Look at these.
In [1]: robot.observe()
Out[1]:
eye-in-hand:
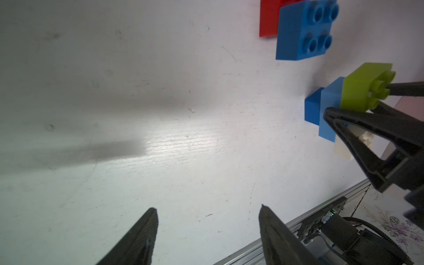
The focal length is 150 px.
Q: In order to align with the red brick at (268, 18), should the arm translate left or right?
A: Right
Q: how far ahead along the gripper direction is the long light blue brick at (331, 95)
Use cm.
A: ~9.1 centimetres
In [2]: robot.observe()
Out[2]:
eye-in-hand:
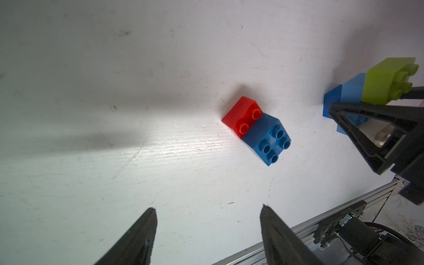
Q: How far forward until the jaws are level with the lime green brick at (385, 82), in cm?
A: ~7.9 centimetres
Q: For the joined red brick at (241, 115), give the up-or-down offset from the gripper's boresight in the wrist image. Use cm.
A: Up: 4.1 centimetres
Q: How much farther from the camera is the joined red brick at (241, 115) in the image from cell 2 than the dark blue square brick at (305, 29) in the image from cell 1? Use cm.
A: 3.2 centimetres
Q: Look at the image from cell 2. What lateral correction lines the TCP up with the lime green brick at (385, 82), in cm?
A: Right: 16.3 centimetres
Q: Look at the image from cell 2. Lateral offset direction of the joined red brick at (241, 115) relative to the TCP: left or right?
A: Right
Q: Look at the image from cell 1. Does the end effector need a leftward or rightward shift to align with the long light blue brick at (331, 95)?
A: Right
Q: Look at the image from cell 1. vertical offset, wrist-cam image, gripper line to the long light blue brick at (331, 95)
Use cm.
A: Up: 4.9 centimetres
